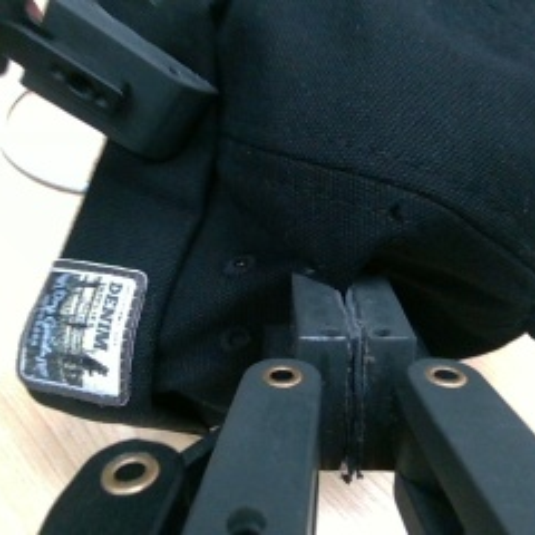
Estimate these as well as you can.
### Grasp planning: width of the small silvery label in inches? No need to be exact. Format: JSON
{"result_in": 1}

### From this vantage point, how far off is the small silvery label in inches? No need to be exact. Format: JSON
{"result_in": 5}

